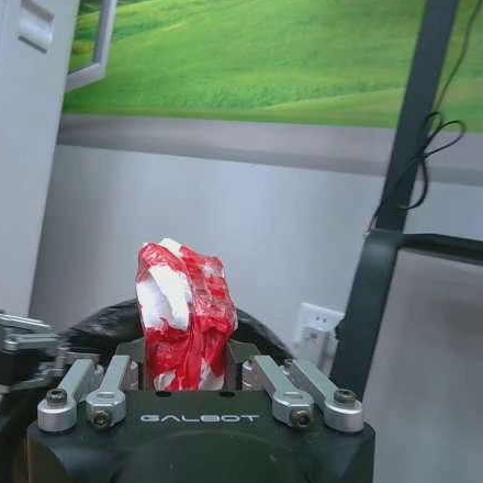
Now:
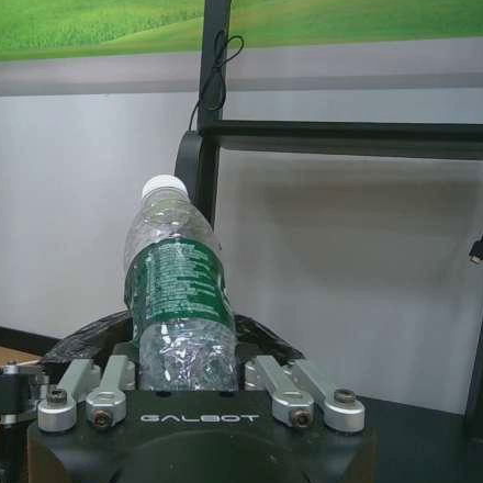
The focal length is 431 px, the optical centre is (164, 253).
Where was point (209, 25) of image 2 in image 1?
[412, 104]
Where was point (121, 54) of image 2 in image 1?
[277, 122]
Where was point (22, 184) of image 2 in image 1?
[141, 247]
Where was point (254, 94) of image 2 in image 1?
[444, 187]
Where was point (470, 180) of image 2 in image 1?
out of view
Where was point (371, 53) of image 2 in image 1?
out of view
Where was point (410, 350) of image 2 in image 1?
out of view
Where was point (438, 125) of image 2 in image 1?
out of view
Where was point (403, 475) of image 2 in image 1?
out of view
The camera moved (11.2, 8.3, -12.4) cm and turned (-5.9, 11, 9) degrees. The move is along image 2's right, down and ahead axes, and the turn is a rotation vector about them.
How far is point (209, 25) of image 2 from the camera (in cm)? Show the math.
Match in image 1: (412, 104)
Lens distortion: small
Without the rotation = (412, 104) rotated by (5.9, -11, -9) degrees = (292, 37)
Shift in x = 292 - 209 = 83 px
Pixels from centre = 292 - 164 = 128 px
Depth = (focal length * move right - pixels from centre * move ahead) / shift = (431 * 11.2 - 128 * (-12.4)) / 83 = (4827.2 - (-1587.2)) / 83 = 6414.4 / 83 = 77.3 cm
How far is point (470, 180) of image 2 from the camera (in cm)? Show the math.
Match in image 1: out of view, so can't triangulate
Estimated depth ≈ 78.0 cm
